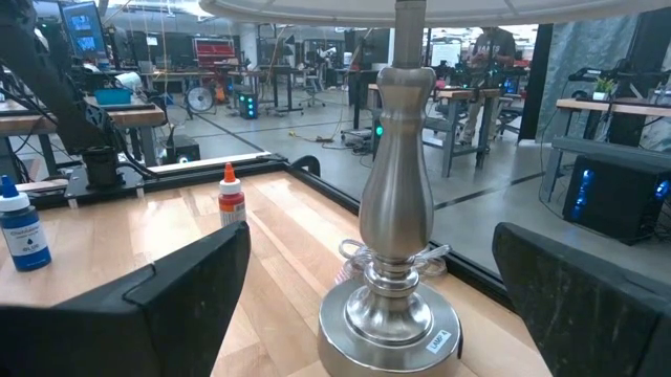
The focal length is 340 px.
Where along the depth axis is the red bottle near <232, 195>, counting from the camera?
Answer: 45.5 cm from the camera.
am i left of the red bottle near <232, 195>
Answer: no
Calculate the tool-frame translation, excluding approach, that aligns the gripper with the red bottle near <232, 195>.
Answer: The gripper should go 14.8 cm to the left and 11.3 cm down.
